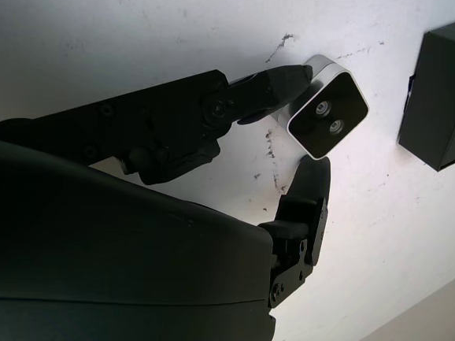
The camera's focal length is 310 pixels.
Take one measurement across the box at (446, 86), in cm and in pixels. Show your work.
Physical span: about 9.5 cm
Endpoints: (446, 25), (446, 167)
Apparent span = 167 - 25 = 142 px
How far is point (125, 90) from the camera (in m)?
0.132
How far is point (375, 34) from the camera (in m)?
0.170
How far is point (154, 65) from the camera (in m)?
0.131
